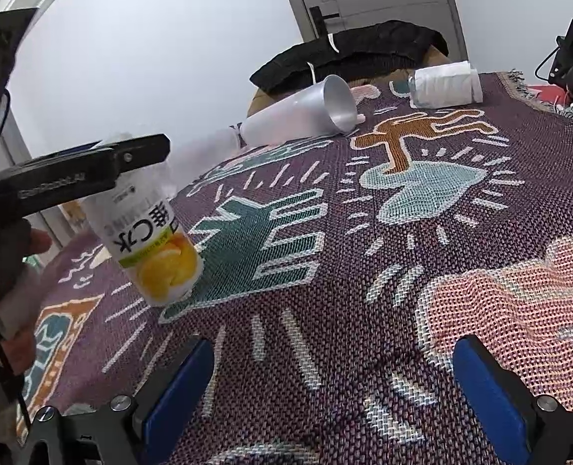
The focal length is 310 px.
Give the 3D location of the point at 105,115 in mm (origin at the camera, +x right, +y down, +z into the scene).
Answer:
(-1376, -877, 1887)

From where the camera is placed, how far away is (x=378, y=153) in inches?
12.22

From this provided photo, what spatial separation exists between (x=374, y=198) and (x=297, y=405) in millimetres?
170

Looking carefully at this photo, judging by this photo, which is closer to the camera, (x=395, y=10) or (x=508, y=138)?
(x=508, y=138)

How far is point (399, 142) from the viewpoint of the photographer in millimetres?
316

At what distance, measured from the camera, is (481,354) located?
79mm

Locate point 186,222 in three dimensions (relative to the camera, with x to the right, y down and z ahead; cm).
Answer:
(-11.9, -1.3, 35.2)

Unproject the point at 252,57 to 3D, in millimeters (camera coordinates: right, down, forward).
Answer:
(-232, -1017, 1576)

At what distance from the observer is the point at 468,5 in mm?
1019

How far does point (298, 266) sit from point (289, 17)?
67.58 inches

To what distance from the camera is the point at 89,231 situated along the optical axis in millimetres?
468

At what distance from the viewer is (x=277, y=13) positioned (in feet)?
4.600

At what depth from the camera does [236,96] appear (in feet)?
5.681

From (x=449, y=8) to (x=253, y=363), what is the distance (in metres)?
1.888

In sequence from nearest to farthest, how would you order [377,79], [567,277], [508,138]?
[567,277]
[508,138]
[377,79]

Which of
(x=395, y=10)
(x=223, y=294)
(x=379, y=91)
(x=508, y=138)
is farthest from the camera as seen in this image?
(x=395, y=10)

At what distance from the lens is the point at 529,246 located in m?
0.128

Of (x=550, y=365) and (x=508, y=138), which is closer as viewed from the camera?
(x=550, y=365)

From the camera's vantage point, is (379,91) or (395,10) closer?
(379,91)

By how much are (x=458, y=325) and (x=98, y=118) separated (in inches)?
99.41

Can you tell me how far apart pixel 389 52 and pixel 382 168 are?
1.553 feet

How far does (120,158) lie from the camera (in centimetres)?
15.0

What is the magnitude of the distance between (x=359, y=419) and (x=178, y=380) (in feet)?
0.238
